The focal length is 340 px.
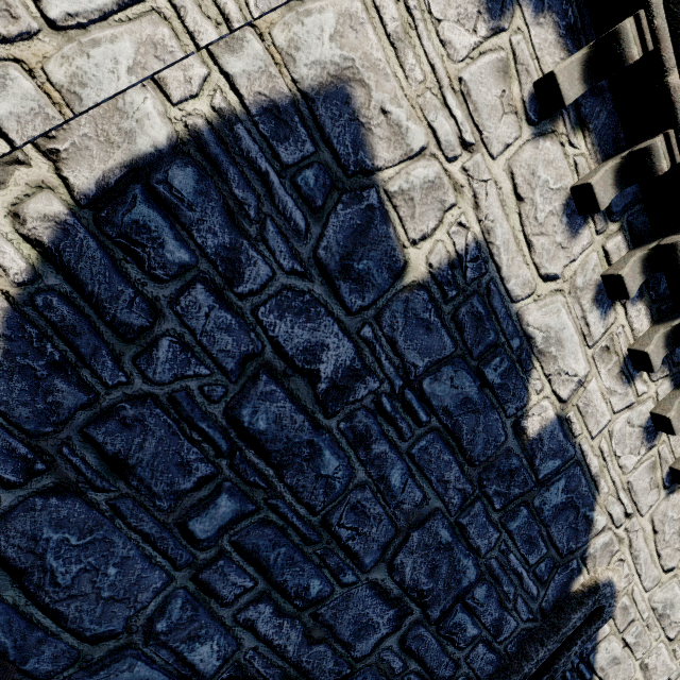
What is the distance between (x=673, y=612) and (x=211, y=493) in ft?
23.4

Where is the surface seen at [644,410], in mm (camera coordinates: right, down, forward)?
(3749, 870, 4188)

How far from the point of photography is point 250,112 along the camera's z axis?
2.39 metres

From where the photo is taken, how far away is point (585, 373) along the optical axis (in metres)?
3.79

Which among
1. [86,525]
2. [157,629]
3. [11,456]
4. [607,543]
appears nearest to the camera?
[11,456]

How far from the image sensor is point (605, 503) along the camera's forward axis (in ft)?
13.9

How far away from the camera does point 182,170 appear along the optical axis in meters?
2.33

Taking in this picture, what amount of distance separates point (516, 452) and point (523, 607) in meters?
2.08

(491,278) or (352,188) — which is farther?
(491,278)

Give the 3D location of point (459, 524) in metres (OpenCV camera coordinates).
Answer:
(1.26, 1.94, 3.59)

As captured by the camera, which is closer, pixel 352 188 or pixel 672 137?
pixel 352 188

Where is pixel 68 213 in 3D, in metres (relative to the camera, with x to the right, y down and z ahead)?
(-1.74, -0.81, 2.18)

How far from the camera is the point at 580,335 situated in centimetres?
367

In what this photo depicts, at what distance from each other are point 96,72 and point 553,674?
750cm

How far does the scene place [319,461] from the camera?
298 cm

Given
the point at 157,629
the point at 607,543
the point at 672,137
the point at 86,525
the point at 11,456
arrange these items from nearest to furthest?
1. the point at 11,456
2. the point at 86,525
3. the point at 157,629
4. the point at 672,137
5. the point at 607,543

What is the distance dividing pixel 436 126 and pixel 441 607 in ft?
15.6

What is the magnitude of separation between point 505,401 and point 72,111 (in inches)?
164

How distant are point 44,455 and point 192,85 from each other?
8.91ft

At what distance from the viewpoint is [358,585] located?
3.32 metres

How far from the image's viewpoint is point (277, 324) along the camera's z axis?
2.69 m

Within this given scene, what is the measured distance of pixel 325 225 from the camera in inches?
105

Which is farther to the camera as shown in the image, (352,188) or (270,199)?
(352,188)
